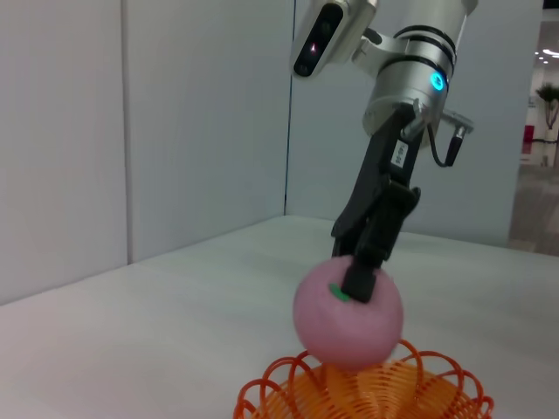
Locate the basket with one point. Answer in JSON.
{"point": [367, 388]}
